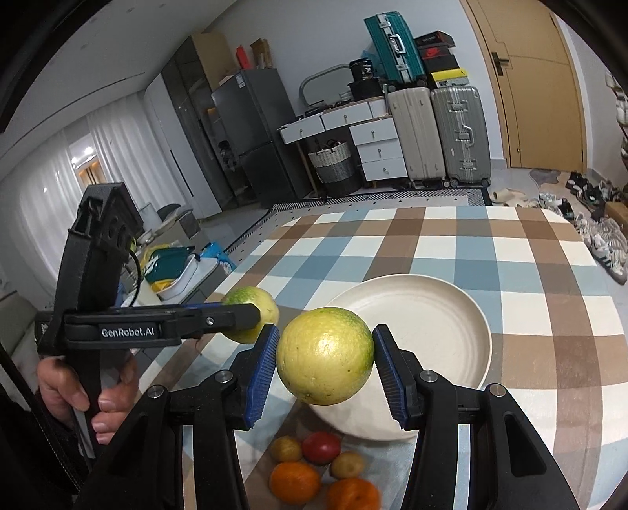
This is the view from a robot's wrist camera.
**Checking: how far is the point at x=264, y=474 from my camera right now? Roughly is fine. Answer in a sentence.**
I'd say 16 cm.

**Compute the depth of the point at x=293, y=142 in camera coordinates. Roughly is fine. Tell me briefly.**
Looks like 186 cm.

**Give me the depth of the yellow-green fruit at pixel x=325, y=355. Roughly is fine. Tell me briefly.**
Roughly 10 cm from the viewpoint.

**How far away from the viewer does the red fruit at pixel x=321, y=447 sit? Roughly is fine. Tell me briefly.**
Estimated at 16 cm.

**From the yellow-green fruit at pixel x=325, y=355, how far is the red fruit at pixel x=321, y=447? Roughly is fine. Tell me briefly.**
Somewhere around 12 cm.

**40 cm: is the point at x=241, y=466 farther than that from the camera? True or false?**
false

